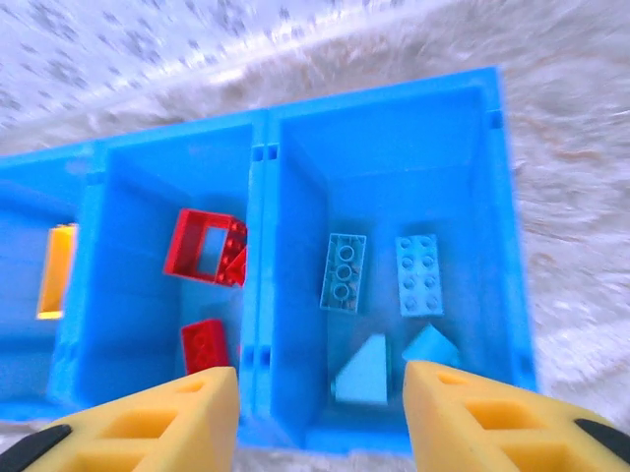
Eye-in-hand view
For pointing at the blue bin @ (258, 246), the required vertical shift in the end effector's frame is down.
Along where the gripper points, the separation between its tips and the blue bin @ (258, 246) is 15.4 centimeters.
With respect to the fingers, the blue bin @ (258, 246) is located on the left.
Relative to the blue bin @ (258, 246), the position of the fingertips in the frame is lower.
